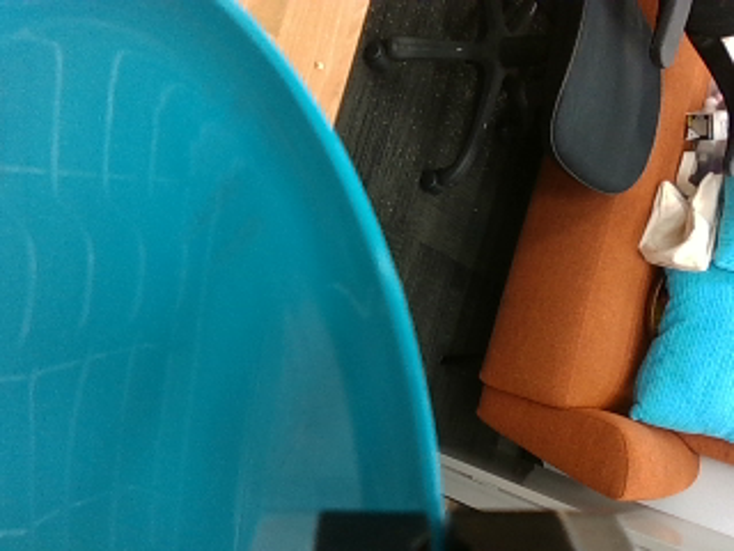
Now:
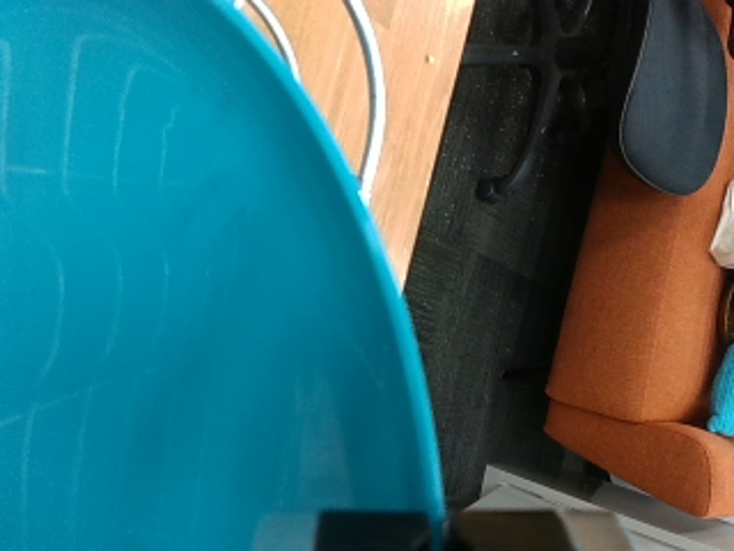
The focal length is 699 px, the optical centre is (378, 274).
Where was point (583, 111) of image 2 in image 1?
[526, 108]
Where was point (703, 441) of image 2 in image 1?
[622, 428]
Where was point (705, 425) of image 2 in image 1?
[627, 413]
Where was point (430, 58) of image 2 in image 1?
[319, 64]
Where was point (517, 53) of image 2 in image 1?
[461, 49]
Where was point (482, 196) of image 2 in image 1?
[426, 186]
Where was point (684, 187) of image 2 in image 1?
[614, 185]
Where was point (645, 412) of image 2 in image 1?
[570, 398]
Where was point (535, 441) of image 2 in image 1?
[471, 425]
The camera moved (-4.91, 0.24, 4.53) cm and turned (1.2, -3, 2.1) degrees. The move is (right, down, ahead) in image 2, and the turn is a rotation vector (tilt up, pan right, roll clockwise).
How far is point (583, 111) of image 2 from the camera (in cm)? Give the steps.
Match in image 1: (526, 108)
Lens distortion: small
Without the rotation = (526, 108) rotated by (-1.2, 3, -2.1) degrees = (558, 115)
Disparity in x = 558 - 583 = -25 px
Pixels from centre = 558 - 378 = 180 px
Depth = (focal length * move right - pixels from centre * move ahead) / disparity = (699 * (-4.91) - 180 * 4.53) / (-25) = (-3432.09 - 815.4) / (-25) = -4247.49 / (-25) = 169.9 cm
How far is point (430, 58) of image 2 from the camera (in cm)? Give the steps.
Match in image 1: (319, 64)
Lens distortion: small
Without the rotation = (319, 64) rotated by (-1.2, 3, -2.1) degrees = (349, 82)
Disparity in x = 349 - 430 = -81 px
Pixels from centre = 349 - 378 = -29 px
Depth = (focal length * move right - pixels from centre * move ahead) / disparity = (699 * (-4.91) - (-29) * 4.53) / (-81) = (-3432.09 - (-131.37)) / (-81) = -3300.72 / (-81) = 40.7 cm
